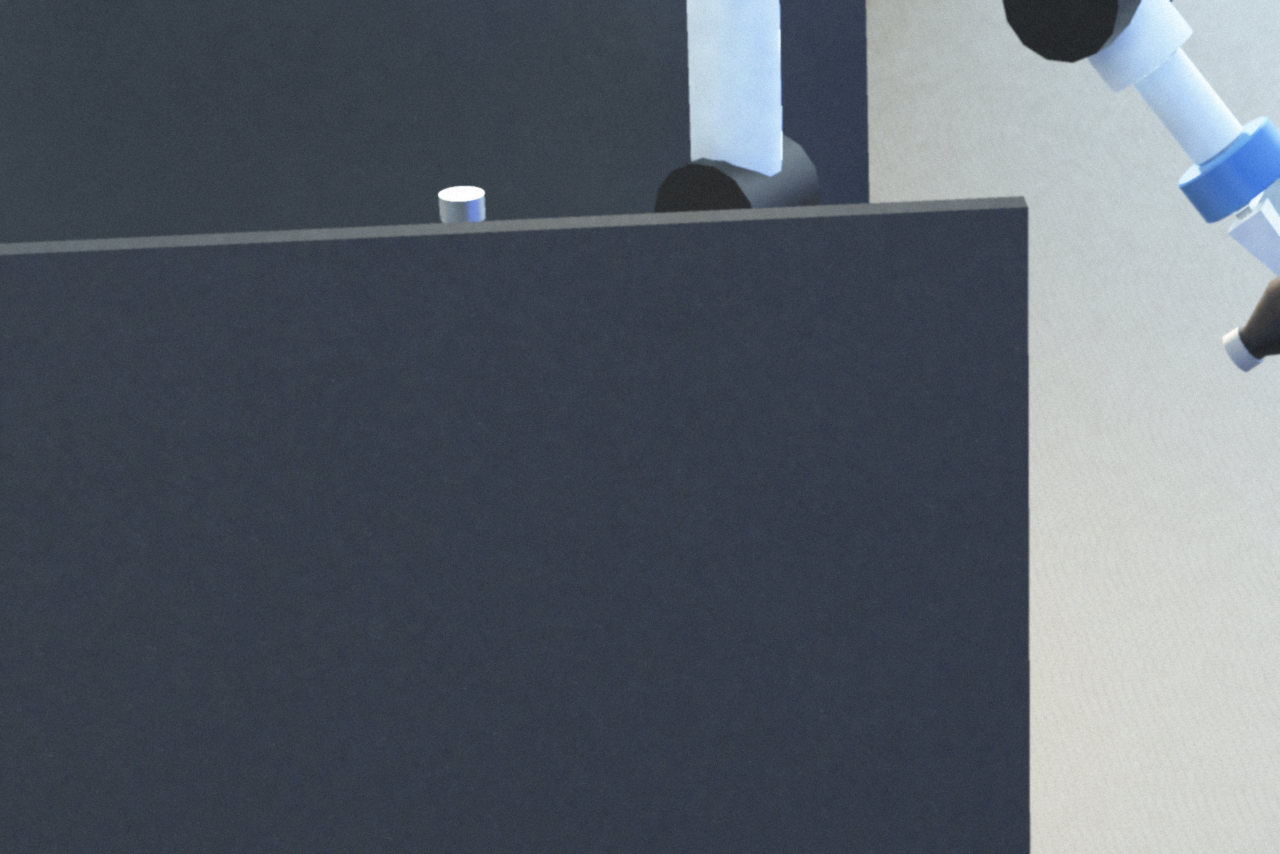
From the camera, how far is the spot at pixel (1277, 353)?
Maybe 9.7 ft.
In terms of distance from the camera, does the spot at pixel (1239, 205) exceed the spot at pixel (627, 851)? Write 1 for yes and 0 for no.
1
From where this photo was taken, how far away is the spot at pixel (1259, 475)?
Looks like 16.0 ft.
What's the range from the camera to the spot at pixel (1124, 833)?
It's 13.3 ft away.
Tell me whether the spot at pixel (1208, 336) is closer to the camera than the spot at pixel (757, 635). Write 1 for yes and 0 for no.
0
